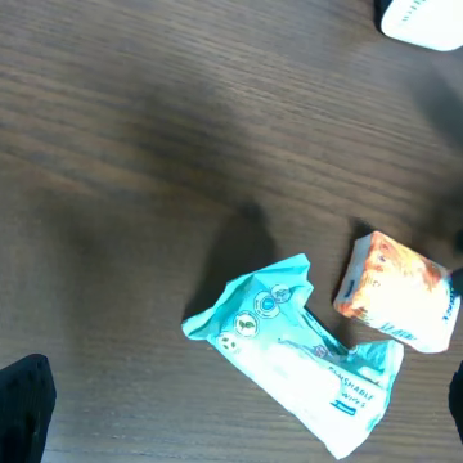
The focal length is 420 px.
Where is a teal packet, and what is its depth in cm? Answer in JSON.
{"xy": [328, 381], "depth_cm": 21.1}
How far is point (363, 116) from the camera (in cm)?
32.5
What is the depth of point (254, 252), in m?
0.266
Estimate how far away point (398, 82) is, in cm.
34.7
